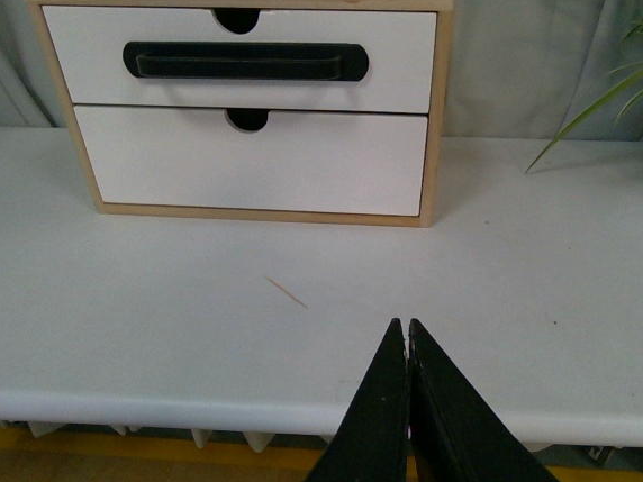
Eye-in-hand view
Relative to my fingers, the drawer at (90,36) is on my left.
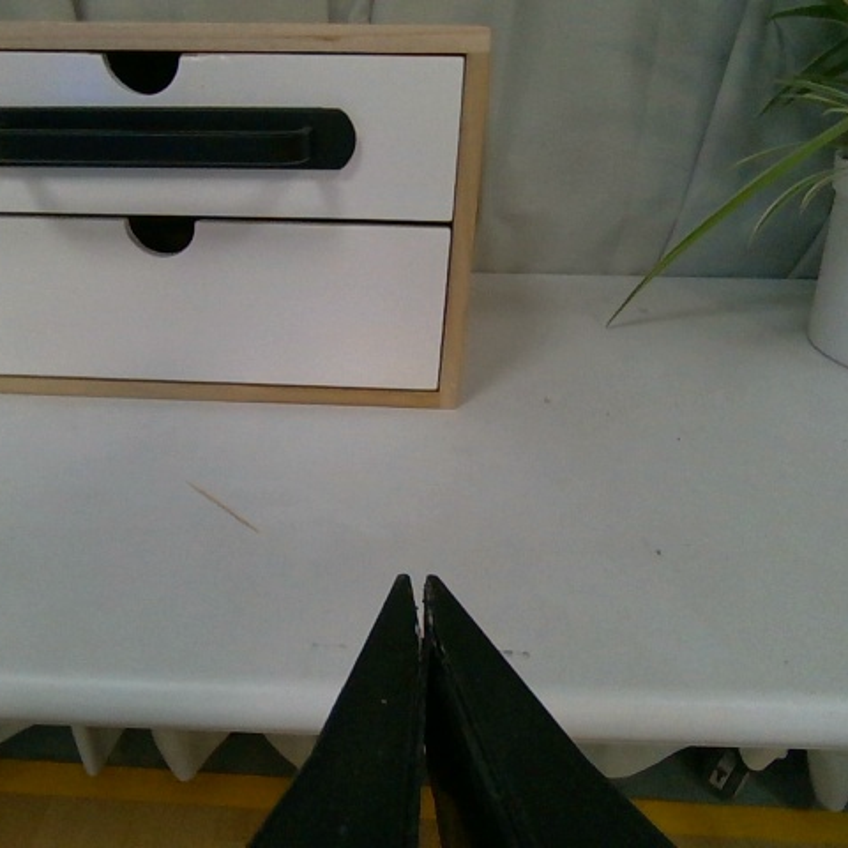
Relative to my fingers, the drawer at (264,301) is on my left.
